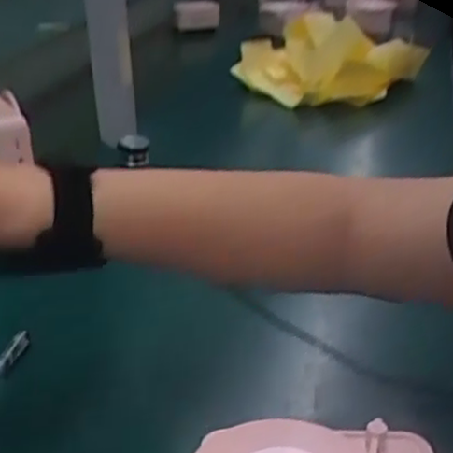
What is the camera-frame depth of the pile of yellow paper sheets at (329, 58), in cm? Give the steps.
Edge pixels: (231, 72), (429, 51)
True size across the view ≈ 30.6 cm
Size in pixels = √((429 − 231)² + (72 − 51)²) = 199 px
Focal length ≈ 720 px
Depth = focal length × true size / size in pixels = 720 × 30.6 / 199 = 110.7 cm
